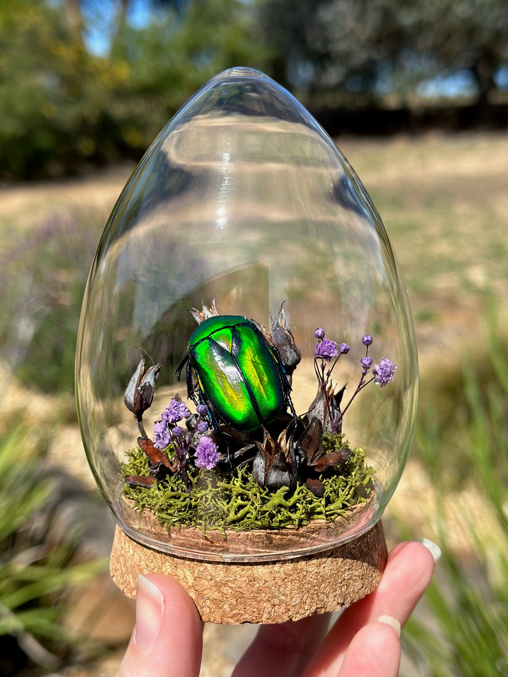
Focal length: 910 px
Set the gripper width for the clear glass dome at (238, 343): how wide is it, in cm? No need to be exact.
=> Roughly 8 cm
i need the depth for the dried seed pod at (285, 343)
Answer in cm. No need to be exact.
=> Roughly 21 cm
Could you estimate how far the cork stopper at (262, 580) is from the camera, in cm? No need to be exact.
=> Roughly 19 cm
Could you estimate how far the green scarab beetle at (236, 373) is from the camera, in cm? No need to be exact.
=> Roughly 20 cm
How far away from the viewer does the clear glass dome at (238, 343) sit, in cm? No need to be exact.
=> Roughly 20 cm
